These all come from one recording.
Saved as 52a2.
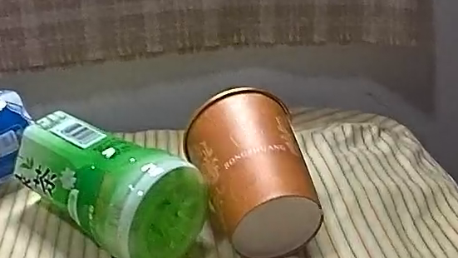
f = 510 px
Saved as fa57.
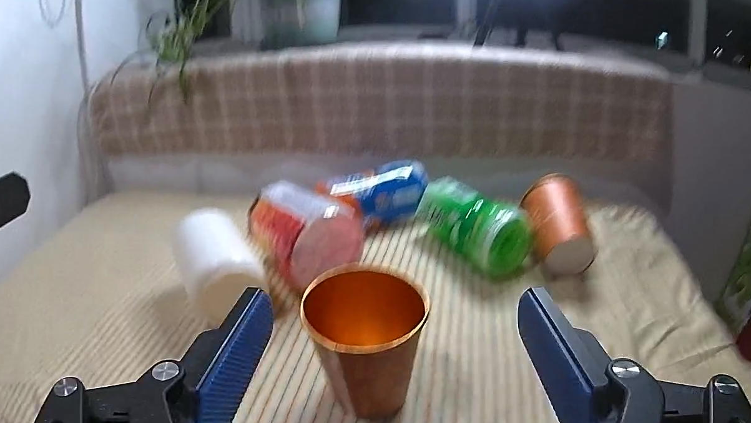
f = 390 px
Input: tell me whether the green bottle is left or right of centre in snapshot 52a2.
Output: Left
